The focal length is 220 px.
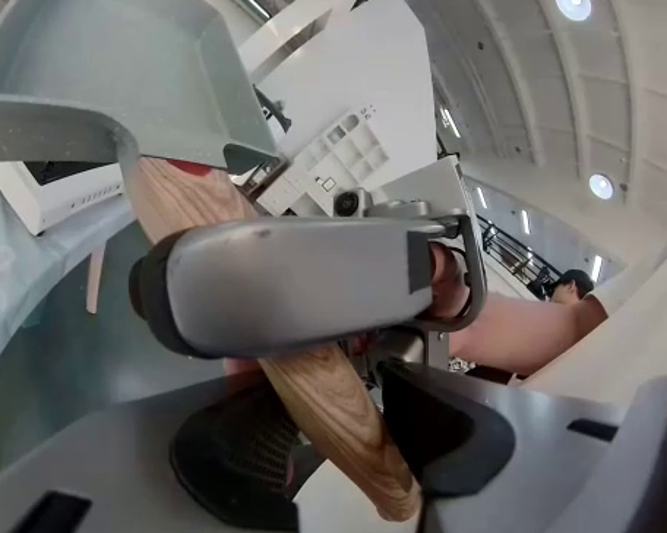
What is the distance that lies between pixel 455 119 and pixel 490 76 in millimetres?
2470

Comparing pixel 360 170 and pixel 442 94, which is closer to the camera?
pixel 360 170

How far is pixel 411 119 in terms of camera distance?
303.3 centimetres

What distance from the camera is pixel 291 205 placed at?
325.8 cm

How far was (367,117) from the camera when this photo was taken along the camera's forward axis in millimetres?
2905

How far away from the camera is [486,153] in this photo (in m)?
6.39

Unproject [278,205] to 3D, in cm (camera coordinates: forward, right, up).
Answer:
(300.6, -77.8, 85.5)

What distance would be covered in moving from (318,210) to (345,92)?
71.22 inches

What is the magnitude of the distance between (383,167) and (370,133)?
0.61 meters

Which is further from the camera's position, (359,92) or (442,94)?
(442,94)

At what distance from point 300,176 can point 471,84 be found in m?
6.23

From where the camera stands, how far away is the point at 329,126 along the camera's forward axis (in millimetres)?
2828

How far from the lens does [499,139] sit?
5.41 metres

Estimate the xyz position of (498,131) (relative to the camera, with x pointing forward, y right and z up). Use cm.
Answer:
(520.3, 513.4, 422.6)

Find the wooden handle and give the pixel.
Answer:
(316, 387)

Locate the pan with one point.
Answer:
(97, 50)

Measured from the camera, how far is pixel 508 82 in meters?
3.61

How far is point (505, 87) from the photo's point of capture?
3.78m
